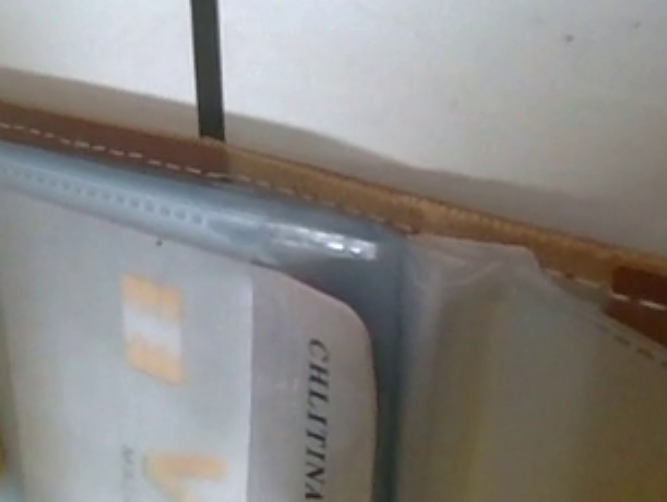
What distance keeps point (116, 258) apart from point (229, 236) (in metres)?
0.018

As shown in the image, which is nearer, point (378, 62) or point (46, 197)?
point (378, 62)

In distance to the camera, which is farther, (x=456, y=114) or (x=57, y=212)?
(x=57, y=212)

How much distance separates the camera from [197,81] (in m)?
0.093

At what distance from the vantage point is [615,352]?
6.8 centimetres

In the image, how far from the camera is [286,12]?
0.272 ft

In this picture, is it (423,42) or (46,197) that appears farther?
(46,197)

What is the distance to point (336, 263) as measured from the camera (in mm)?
79

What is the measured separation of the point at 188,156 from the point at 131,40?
1.5 centimetres

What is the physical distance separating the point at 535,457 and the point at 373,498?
0.016 m

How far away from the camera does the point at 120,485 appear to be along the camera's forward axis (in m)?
0.106

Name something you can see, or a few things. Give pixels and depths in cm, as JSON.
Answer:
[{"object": "pale card", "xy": [188, 411], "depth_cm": 9.5}]

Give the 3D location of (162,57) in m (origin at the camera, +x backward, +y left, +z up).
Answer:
(-0.095, 0.019, 0.021)

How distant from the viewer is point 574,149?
6.9cm

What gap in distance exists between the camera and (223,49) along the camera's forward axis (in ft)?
0.293

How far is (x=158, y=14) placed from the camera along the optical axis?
0.094 m

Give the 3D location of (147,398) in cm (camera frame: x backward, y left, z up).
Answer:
(-9.9, 2.2, -1.7)
